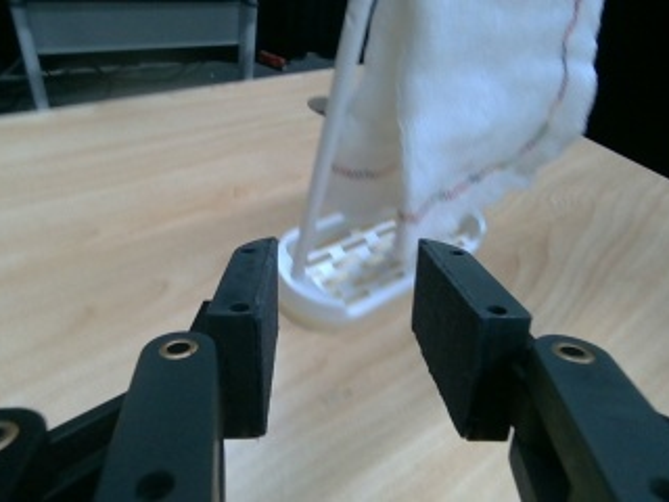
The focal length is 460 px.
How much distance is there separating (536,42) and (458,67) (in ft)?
0.170

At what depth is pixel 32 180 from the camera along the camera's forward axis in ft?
1.009

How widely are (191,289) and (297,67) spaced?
226.8 cm

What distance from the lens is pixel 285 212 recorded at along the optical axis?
1.107 feet

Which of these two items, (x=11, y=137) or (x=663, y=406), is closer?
(x=663, y=406)

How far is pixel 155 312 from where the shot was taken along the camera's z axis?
0.247 meters

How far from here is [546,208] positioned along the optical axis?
41.0cm

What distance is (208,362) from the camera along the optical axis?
0.208 ft

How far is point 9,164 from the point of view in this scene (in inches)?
12.45

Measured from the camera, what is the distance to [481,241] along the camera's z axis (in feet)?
1.166

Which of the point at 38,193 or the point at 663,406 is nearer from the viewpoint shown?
the point at 663,406

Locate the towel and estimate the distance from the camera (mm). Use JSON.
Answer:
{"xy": [475, 95], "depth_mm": 200}

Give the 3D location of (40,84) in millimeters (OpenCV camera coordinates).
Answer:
(-923, -523, 1356)

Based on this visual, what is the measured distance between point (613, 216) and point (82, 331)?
43.3 centimetres

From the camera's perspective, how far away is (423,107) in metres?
0.184

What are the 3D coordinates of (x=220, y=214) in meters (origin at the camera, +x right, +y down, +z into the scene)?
(-0.082, -0.026, 0.321)

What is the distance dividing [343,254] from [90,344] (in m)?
0.156

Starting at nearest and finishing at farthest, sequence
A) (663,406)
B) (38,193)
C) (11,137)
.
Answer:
(663,406)
(38,193)
(11,137)
